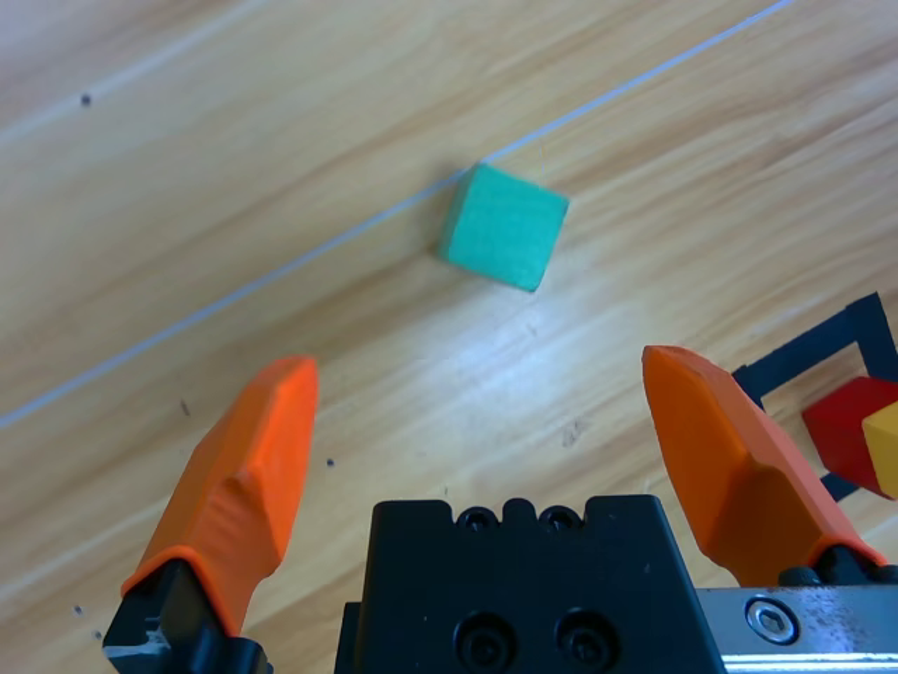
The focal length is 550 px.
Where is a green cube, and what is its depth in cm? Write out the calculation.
Pixel: (503, 221)
Endpoints: (485, 274), (519, 180)
Size in the image = sqrt((519 - 485)**2 + (274 - 180)**2) = 100 px
Physical size ~ 3.9 cm
Depth = focal length * physical size / size in the image = 550 * 3.9 / 100 = 21.4 cm
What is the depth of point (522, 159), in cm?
25.4
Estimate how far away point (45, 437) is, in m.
0.24
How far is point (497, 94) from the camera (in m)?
0.25
